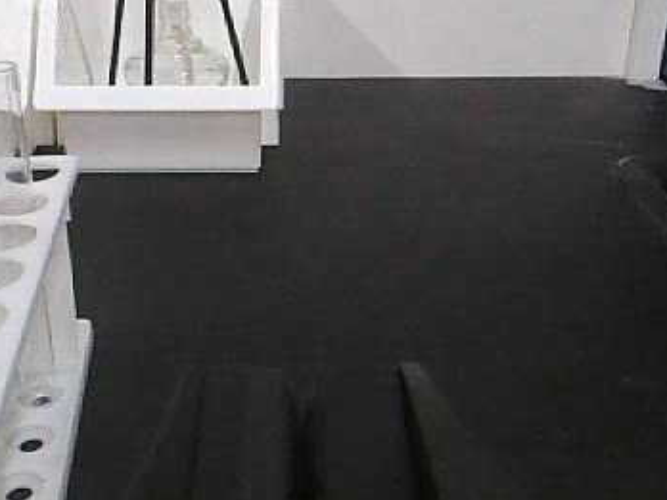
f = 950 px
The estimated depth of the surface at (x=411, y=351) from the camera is 0.459 metres.
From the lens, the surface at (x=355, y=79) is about 0.828 metres away.
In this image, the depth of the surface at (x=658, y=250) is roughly 0.559 metres.
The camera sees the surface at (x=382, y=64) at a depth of 0.834 metres.
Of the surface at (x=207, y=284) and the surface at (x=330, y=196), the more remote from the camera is the surface at (x=330, y=196).
